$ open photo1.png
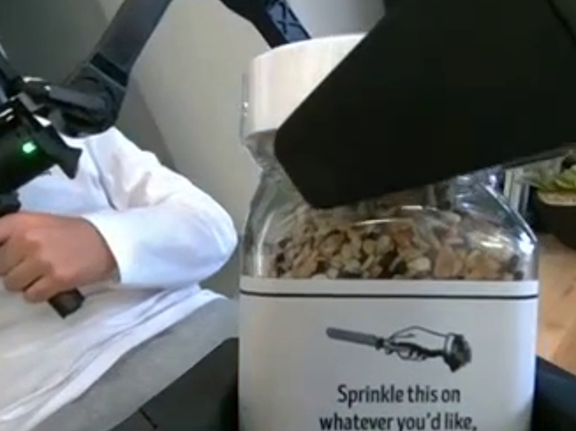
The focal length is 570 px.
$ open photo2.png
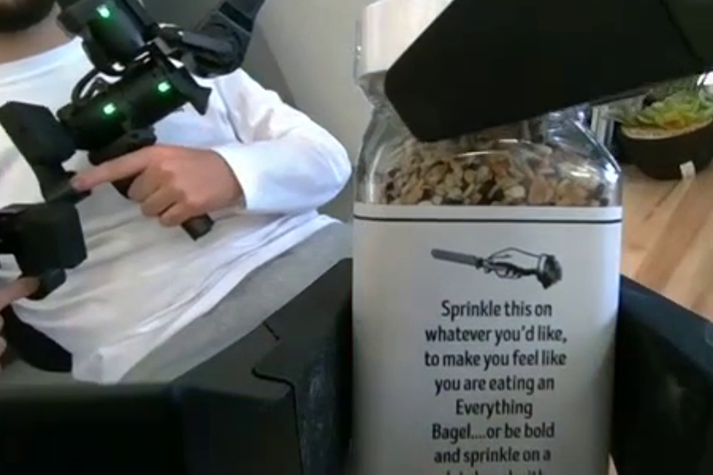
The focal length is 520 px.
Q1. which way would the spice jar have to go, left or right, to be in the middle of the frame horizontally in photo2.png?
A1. Left.

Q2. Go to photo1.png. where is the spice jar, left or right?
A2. Right.

